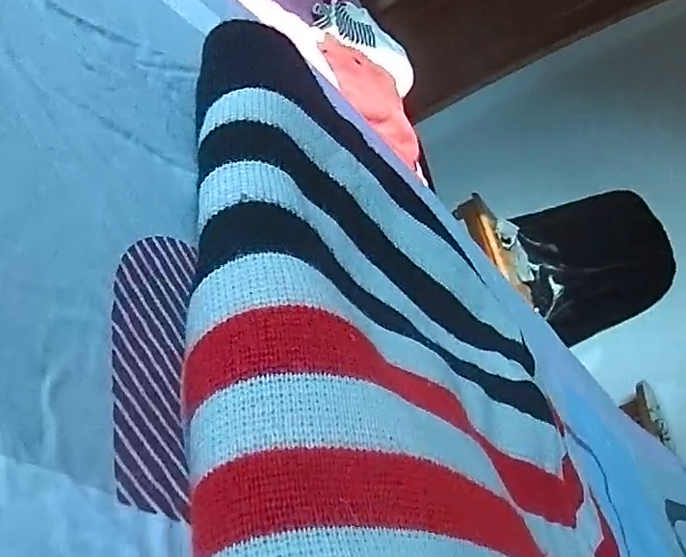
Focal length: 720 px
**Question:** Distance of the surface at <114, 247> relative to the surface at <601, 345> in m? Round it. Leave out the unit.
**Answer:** 2.8

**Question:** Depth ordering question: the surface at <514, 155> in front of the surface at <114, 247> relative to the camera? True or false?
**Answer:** false

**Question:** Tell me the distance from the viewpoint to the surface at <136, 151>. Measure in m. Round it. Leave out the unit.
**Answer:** 0.2

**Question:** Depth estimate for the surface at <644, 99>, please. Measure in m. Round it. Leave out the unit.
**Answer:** 3.1

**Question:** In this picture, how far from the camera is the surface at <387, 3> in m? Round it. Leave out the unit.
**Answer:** 3.2

